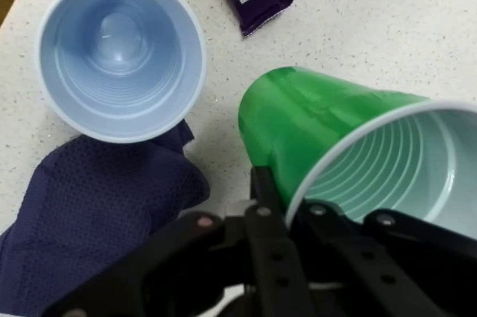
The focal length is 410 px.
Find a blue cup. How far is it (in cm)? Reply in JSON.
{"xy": [121, 46], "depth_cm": 32.5}
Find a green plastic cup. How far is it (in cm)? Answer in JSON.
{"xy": [367, 149], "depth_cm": 20.4}
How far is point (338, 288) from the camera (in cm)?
9.8
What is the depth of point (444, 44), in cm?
39.7
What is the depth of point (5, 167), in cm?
35.5
